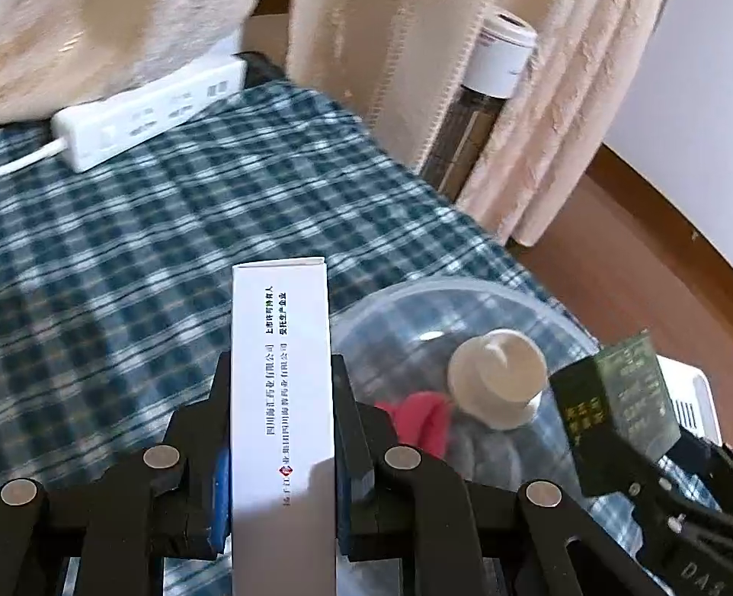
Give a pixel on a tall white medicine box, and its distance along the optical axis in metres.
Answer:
(281, 414), 0.095 metres

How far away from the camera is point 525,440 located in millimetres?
273

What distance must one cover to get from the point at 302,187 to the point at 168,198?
103mm

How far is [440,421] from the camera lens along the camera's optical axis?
0.793ft

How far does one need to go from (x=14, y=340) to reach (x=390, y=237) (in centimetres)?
26.3

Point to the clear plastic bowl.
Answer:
(399, 312)

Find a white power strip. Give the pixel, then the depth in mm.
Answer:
(148, 121), 327 mm

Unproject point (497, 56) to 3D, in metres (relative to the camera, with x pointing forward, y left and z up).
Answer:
(0.510, -0.174, 0.287)

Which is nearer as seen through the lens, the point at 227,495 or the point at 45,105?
the point at 227,495

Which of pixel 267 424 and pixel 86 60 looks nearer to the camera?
pixel 267 424

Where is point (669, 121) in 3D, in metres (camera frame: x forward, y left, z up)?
(1.912, -1.595, 0.811)

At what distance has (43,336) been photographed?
0.706ft

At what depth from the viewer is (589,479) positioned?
189 millimetres

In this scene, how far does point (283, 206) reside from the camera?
0.336 m

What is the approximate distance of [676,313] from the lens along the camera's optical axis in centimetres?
174.8

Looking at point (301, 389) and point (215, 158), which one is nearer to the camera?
point (301, 389)

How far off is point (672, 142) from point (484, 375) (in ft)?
7.915

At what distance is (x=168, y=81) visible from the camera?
0.326m

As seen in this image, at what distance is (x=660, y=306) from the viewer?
68.17 inches

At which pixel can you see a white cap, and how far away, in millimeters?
[498,388], 265 millimeters

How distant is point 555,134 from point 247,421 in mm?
1234
